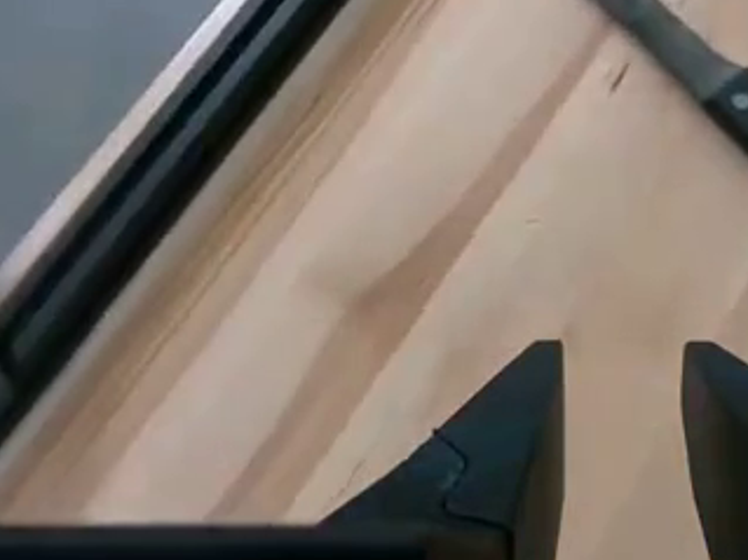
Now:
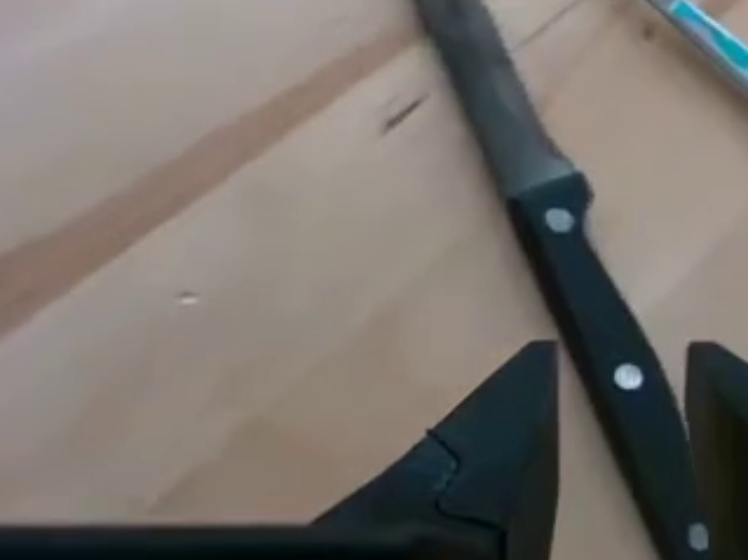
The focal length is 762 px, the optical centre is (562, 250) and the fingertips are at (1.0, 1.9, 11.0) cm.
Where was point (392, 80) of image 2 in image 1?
[607, 57]
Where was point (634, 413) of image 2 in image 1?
out of view
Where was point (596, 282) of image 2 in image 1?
out of view
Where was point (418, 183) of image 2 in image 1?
[643, 112]
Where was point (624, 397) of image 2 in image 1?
out of view
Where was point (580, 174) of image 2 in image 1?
[747, 68]
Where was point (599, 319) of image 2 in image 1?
out of view
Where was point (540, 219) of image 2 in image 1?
[729, 104]
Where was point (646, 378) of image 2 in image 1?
out of view
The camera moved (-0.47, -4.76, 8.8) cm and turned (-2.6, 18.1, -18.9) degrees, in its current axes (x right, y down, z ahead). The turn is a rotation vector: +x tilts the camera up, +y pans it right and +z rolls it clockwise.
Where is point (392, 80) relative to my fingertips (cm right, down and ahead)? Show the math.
In image 1: (607, 57)
Lens distortion: small
Without the rotation = (607, 57) rotated by (2.6, -18.1, 18.9) degrees = (435, 2)
Shift in y = 2 - 80 = -78 px
Pixels from centre = 2 - 250 = -248 px
Depth = (focal length * move down - pixels from centre * move ahead) / shift = (762 * (-4.76) - (-248) * 8.8) / (-78) = (-3627.12 - (-2182.4)) / (-78) = -1444.72 / (-78) = 18.5 cm
Right of the camera = (x - centre x) * depth / focal length = (392 - 562) * 18.5 / 762 = -4.1 cm
Down from the camera = (y - centre y) * depth / focal length = (80 - 250) * 18.5 / 762 = -4.1 cm
From the fingertips = (right, down, depth) - fingertips = (-4.1, -4.1, 18.5) - (1.0, 1.9, 11.0) = (-5.1, -6.0, 7.5) cm
If I closed now, would that point be between the fingertips? no
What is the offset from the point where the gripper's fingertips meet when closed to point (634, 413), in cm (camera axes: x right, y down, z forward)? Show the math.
In image 1: out of view, so can't triangulate
Depth ~ 17.7 cm
Right of the camera = (x - centre x) * depth / focal length = (634 - 562) * 17.7 / 762 = 1.7 cm
Down from the camera = (y - centre y) * depth / focal length = (413 - 250) * 17.7 / 762 = 3.8 cm
From the fingertips = (right, down, depth) - fingertips = (1.7, 3.8, 17.7) - (1.0, 1.9, 11.0) = (0.7, 1.9, 6.7) cm
If I closed now, would that point be between the fingertips? no
